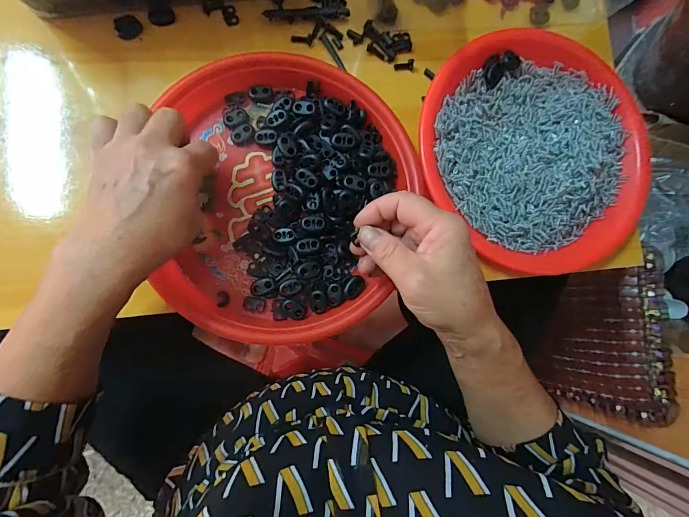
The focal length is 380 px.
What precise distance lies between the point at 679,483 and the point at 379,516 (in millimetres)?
733

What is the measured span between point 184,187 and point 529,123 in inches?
12.26

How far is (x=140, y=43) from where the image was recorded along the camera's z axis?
0.332 metres

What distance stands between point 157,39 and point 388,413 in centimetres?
38.5

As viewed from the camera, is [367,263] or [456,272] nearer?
[456,272]

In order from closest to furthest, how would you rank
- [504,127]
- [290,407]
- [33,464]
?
[33,464] < [290,407] < [504,127]

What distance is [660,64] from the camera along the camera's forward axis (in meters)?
0.820

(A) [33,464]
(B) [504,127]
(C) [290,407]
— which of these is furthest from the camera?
(B) [504,127]

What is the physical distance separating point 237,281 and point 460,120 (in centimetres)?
24.9

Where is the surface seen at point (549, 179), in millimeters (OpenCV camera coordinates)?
(184, -71, 338)

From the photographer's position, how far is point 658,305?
0.637m

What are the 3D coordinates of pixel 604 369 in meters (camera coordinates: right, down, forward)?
(0.492, 0.211, 0.707)

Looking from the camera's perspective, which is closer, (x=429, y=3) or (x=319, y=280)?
(x=319, y=280)

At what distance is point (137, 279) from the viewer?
0.799 feet

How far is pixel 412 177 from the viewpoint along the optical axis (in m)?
0.327

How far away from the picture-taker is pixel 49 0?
0.306 meters

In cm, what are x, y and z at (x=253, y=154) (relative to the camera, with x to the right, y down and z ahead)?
(-8.0, -9.1, 33.3)

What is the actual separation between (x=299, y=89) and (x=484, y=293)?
24.2cm

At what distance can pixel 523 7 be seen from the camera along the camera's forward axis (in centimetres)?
38.5

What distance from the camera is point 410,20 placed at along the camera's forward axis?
0.363m

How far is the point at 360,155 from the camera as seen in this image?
32.5 centimetres

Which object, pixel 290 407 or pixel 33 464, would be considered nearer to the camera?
pixel 33 464

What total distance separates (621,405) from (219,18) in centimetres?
86.8
